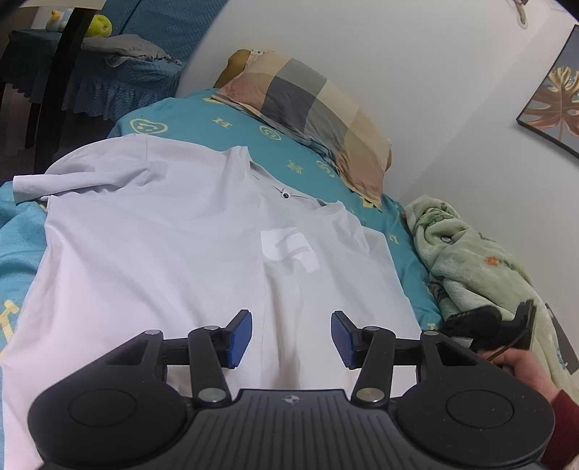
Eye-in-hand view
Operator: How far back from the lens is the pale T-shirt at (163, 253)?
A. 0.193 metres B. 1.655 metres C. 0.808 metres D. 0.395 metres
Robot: A.
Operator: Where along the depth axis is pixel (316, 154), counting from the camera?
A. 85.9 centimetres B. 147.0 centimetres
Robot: A.
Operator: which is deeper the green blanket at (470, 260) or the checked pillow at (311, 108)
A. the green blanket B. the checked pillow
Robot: B.
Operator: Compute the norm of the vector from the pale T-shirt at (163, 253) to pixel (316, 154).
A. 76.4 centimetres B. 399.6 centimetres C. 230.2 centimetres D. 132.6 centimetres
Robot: A.
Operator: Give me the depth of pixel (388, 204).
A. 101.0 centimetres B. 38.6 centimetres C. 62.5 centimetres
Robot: A.
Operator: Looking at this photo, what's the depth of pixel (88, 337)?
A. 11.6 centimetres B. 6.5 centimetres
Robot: A.
